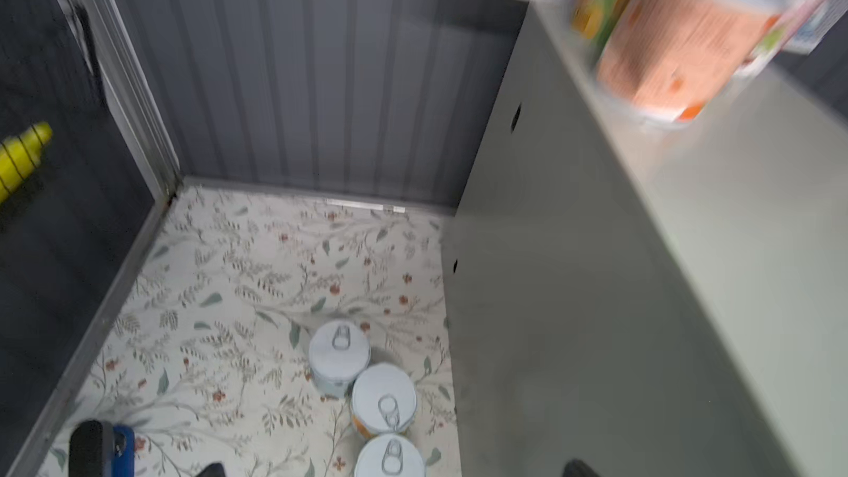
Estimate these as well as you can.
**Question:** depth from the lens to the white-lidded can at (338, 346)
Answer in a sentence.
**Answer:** The white-lidded can at (338, 346) has a depth from the camera of 42.5 centimeters.

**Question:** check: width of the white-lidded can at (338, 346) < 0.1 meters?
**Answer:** Yes

